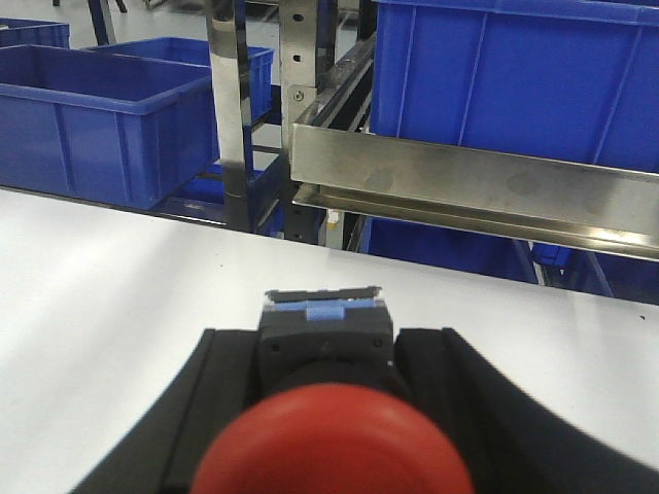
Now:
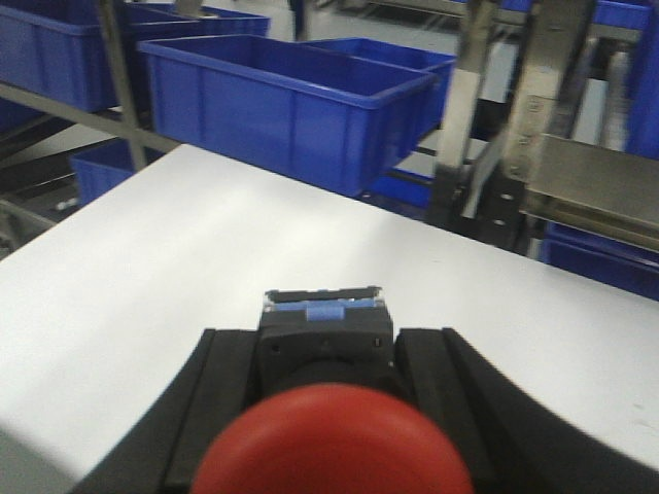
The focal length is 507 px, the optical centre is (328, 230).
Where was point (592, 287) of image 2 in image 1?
[374, 264]
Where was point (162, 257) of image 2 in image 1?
out of view
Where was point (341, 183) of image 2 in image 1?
[132, 196]
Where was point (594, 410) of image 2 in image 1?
hidden
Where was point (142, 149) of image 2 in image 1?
out of view
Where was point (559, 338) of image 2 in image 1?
hidden
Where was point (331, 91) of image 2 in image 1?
[92, 99]
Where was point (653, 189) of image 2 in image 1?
[395, 165]
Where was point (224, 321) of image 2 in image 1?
out of view
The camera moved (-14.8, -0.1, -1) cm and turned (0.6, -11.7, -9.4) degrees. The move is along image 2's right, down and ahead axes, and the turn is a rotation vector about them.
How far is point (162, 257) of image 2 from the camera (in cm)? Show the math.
Match in image 1: out of view, so can't triangulate
Depth: about 64.7 cm
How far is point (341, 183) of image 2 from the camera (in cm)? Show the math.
Match in image 1: (132, 196)
Lens distortion: small
With the camera's turn undone = (132, 196) rotated by (-0.6, 11.7, 9.4) degrees = (251, 181)
Disparity in x = 251 - 341 = -90 px
Pixels from centre = 251 - 328 = -77 px
Depth = (focal length * move right - pixels from centre * move ahead) / disparity = (507 * (-14.8) - (-77) * (-1)) / (-90) = (-7503.6 - 77) / (-90) = -7580.6 / (-90) = 84.2 cm
